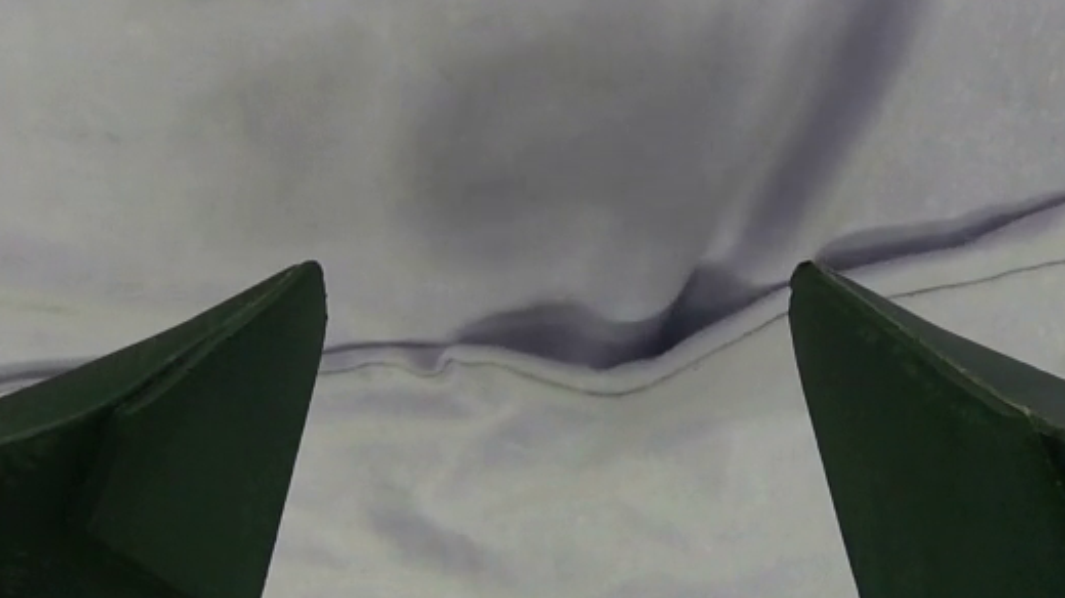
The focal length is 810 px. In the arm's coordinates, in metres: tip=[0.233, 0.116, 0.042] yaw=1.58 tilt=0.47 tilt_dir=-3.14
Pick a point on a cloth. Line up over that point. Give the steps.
Cloth: at (568, 9)
Going straight down, the gripper lands at: (556, 207)
Error right in the image ≈ 0.002 m
Error up in the image ≈ 0.045 m
Image right, in the arm's axes = (cos(yaw), sin(yaw)) = (cos(1.58), sin(1.58)) = (-0.009, 1.000)
Image up, in the arm's axes = (-sin(yaw), cos(yaw)) = (-1.000, -0.009)
Move = error right * image right + error up * image up = 0.002 * (-0.009, 1.000) + 0.045 * (-1.000, -0.009) = (-0.045, 0.002) m
Goal = tip + move = (0.233, 0.116) + (-0.045, 0.002) = (0.188, 0.118) m
Length of the move = sqrt((-0.045)^2 + 0.002^2) = 0.045 m
Lined up already (within 0.02 m)? 0.045 >= 0.02, so no
